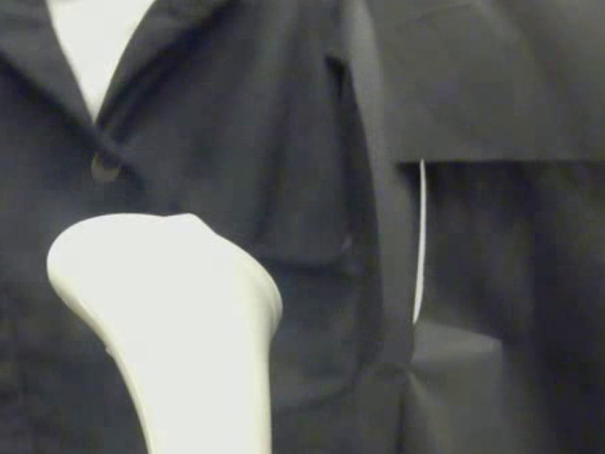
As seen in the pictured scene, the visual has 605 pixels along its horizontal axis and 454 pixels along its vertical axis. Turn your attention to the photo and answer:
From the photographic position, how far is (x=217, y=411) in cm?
10.5

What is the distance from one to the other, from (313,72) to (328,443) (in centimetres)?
37.7

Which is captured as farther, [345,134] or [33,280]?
[345,134]

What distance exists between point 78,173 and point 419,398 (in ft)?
2.969

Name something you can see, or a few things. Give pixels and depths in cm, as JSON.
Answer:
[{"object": "white shirt", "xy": [97, 27], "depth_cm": 29.6}]

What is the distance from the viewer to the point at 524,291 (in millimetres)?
740

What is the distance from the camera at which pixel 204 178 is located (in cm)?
31.3

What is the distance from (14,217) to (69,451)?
20.1cm

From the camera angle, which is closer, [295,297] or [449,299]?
[295,297]

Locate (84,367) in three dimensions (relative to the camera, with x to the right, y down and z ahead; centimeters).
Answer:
(-14.9, 10.5, 25.4)

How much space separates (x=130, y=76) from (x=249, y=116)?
0.099 m

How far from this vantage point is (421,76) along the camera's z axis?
815 millimetres

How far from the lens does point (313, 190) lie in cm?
35.3

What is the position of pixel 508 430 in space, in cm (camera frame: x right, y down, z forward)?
(45.9, 44.1, 74.1)

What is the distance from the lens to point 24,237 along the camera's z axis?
0.250 meters

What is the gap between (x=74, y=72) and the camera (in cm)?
28.6

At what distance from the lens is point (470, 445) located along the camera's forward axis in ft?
2.639

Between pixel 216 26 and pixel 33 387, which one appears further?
pixel 216 26
